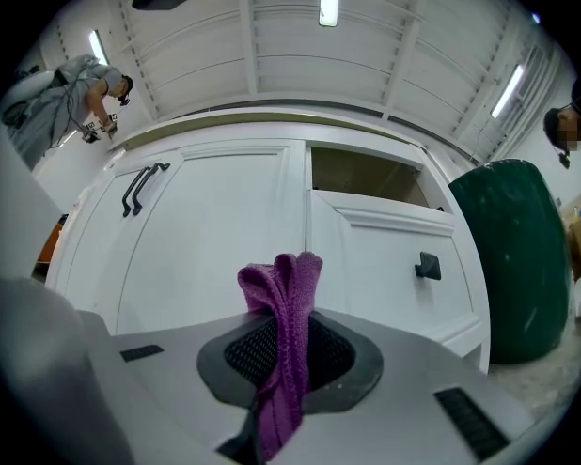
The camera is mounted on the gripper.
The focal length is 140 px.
Query: Depth reading at the white sink cabinet at <213, 239>? Give it in millimetres. Roughly is fine. Reply in plain English.
Result: I'd estimate 154mm.
Query: Please report the distance between the lens and the purple cloth at <286, 295>. Give it in millimetres. Roughly is fine. Reply in plain English.
Result: Somewhere near 89mm.
Query: Guess how far the point at <362, 116> is from the lens. Give it in millimetres. Roughly is fine. Reply in plain English.
Result: That's 1594mm.
Query: Compare the point at <282, 297> with the point at <274, 258>: which one is closer to the camera? Reply in plain English.
Result: Closer: the point at <282, 297>
Query: Is the point at <259, 315> located more distant from the camera compared to the point at <400, 227>?
Result: no
